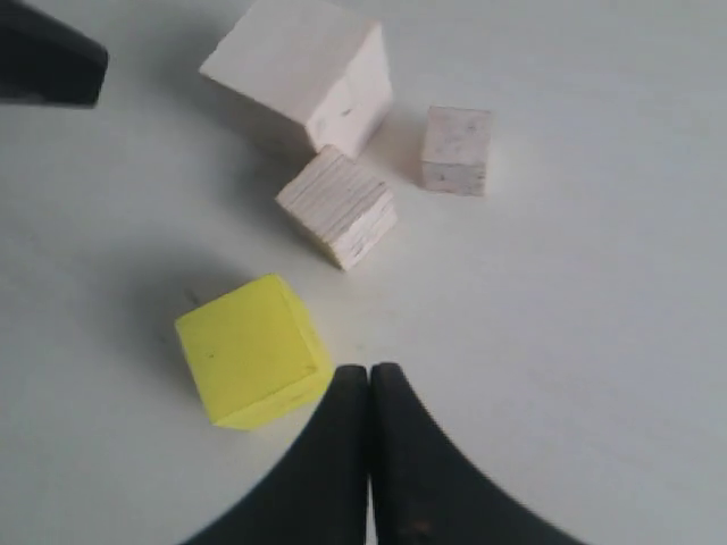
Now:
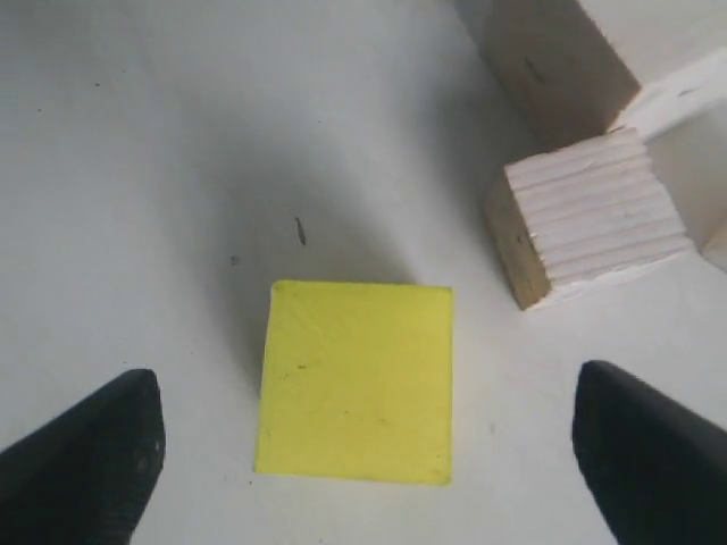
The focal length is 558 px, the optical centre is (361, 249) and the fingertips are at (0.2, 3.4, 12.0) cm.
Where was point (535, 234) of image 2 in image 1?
[307, 223]
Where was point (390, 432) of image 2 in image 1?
[274, 361]
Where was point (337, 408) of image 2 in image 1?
[240, 365]
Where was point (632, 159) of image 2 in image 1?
[337, 160]
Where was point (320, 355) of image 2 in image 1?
[218, 345]
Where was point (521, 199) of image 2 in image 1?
[293, 208]
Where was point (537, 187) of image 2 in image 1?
[298, 198]
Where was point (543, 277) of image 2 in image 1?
[325, 243]
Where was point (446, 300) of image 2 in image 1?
[271, 279]
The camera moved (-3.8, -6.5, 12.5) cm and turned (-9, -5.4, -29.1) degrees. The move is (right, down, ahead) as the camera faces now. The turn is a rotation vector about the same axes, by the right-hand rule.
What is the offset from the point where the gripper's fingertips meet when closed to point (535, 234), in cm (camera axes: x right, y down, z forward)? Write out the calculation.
Match in image 1: (307, 223)
Lens distortion: small
Corrected for the turn = (307, 223) rotated by (9, 5.4, 29.1) degrees = (399, 127)
Shift in x = 399 − 535 = -136 px
Pixels from centre = 399 − 361 = 38 px
Depth = (focal length × move right − pixels from centre × move ahead) / shift = (558 × (-3.8) − 38 × 12.5) / (-136) = (-2120.4 − 475) / (-136) = -2595.4 / (-136) = 19.1 cm
Right of the camera = (x − centre x) × depth / focal length = (535 − 361) × 19.1 / 558 = 6.0 cm
Down from the camera = (y − centre y) × depth / focal length = (234 − 249) × 19.1 / 558 = -0.5 cm
Offset = (right, down, depth) − fingertips = (6.0, -0.5, 19.1) − (0.2, 3.4, 12.0) = (5.8, -3.9, 7.1) cm
Between the fingers? no
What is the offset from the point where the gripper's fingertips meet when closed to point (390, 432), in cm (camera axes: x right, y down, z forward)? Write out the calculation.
Match in image 1: (274, 361)
Lens distortion: small
Corrected for the turn = (274, 361) rotated by (9, 5.4, 29.1) degrees = (305, 233)
Shift in y = 233 − 432 = -199 px
Pixels from centre = 233 − 249 = -16 px
Depth = (focal length × move down − pixels from centre × move ahead) / shift = (558 × (-6.5) − (-16) × 12.5) / (-199) = (-3627 − (-200)) / (-199) = -3427 / (-199) = 17.2 cm
Right of the camera = (x − centre x) × depth / focal length = (390 − 361) × 17.2 / 558 = 0.9 cm
Down from the camera = (y − centre y) × depth / focal length = (432 − 249) × 17.2 / 558 = 5.6 cm
Offset = (right, down, depth) − fingertips = (0.9, 5.6, 17.2) − (0.2, 3.4, 12.0) = (0.7, 2.2, 5.2) cm
Between the fingers? no
